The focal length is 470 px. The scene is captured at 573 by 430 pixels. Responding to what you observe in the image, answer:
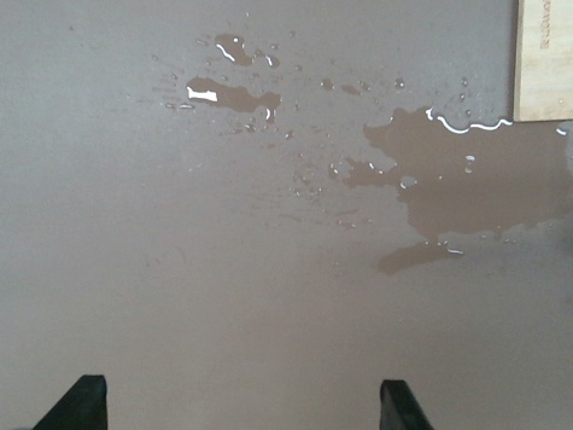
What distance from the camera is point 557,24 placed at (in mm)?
566

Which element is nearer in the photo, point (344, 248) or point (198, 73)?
point (198, 73)

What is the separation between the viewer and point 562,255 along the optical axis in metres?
0.631

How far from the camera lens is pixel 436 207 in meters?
0.616

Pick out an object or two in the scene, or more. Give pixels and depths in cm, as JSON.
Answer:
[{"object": "wet patches", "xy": [465, 168], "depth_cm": 60.8}]

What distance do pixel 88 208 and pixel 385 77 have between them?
415 millimetres

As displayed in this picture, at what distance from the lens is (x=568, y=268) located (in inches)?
24.96

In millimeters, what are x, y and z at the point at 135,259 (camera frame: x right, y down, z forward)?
(-203, 59, 621)

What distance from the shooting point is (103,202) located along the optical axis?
60.7 cm

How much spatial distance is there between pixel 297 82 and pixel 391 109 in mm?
122

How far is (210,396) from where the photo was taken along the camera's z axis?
25.90 inches

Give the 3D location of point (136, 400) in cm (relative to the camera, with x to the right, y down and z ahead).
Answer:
(-21.5, 26.6, 65.6)

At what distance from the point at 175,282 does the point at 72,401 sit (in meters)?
0.506

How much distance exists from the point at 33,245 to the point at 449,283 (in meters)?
0.563

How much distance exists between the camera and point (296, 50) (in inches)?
22.77

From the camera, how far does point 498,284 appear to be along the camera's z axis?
0.636 metres
